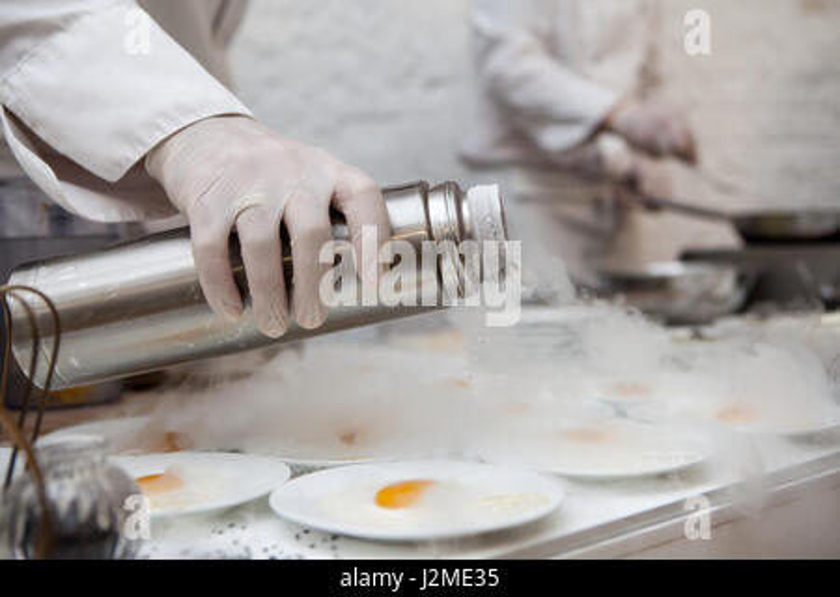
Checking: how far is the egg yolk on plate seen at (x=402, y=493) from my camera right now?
676 millimeters.

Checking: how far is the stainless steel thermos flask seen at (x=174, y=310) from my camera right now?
750 millimeters.

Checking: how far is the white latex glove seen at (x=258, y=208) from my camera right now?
699 millimeters.

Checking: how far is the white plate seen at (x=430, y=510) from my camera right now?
652 millimeters.

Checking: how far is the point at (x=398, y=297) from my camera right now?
768 millimeters.

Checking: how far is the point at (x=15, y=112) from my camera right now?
790 millimeters.

